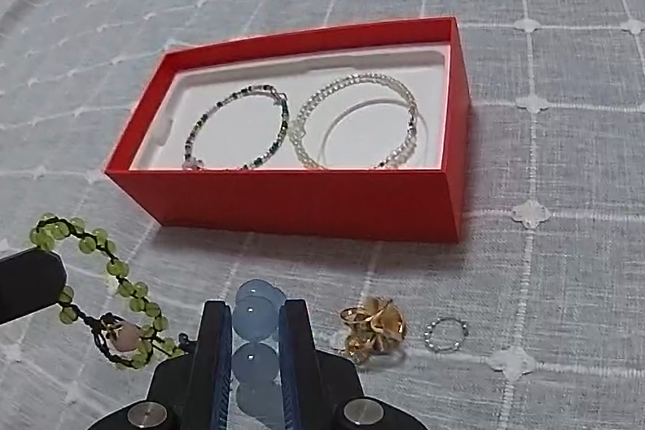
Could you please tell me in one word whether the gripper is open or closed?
Closed
Next, the distance between the grey checked bedspread at (639, 45) and the box at (297, 199). A rough figure will do.
approximately 23 centimetres
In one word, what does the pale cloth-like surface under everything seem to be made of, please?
Fabric
I'd like to know the width of the gold ornament at (375, 323). A rough figure will do.
approximately 3 centimetres
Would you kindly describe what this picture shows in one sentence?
A black gripper holds translucent blue beads above a pale patterned cloth, near an open red box with beaded bracelets inside, a green beaded bracelet, a gold-coloured ornament and a small ring-shaped item.
